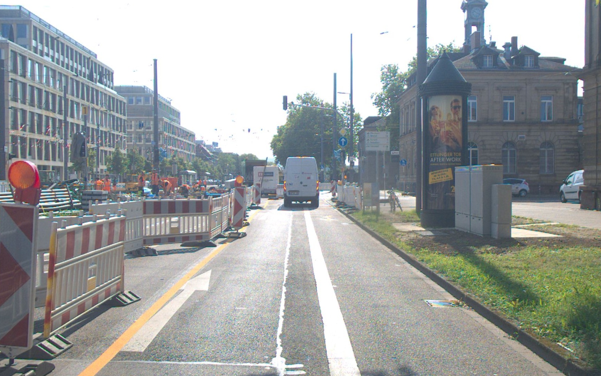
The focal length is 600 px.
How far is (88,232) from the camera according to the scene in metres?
6.15

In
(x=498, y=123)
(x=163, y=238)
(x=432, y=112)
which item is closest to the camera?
(x=163, y=238)

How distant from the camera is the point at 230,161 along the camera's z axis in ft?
54.5

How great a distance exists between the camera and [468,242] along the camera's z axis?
1315 centimetres

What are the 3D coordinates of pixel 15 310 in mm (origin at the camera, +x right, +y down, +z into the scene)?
(-2133, 871, 4576)

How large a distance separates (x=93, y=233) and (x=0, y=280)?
68.3 inches

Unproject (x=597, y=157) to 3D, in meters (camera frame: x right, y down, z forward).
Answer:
(12.02, -1.17, 24.23)

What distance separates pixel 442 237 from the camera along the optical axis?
14.2 metres

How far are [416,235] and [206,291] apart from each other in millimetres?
8036

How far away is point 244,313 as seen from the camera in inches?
276

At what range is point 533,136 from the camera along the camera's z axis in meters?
52.5

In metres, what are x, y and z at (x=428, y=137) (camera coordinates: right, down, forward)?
(4.07, -1.52, 19.15)

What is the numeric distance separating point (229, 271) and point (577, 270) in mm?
5385

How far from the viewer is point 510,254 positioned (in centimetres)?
1099

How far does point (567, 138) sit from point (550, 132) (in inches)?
63.4

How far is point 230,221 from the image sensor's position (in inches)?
726

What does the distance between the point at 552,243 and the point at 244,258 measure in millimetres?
6261

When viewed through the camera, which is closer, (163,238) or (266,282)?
(266,282)

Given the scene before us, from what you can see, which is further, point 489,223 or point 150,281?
point 489,223

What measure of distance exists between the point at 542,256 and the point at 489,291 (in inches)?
140

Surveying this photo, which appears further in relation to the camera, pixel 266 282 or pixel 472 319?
pixel 266 282

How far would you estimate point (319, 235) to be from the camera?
1666cm

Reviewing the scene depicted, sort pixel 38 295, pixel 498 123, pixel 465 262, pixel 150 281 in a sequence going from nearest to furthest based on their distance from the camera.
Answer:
pixel 38 295 → pixel 150 281 → pixel 465 262 → pixel 498 123
